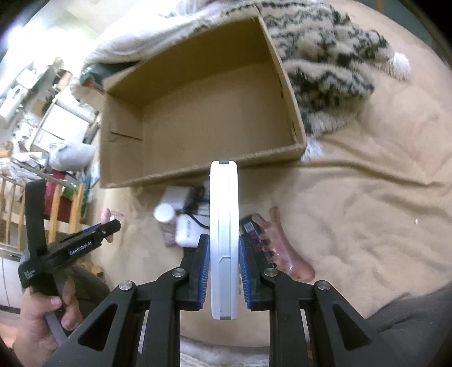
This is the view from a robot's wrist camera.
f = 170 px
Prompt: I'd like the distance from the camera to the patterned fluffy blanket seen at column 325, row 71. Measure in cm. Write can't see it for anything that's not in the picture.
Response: around 15.5 centimeters

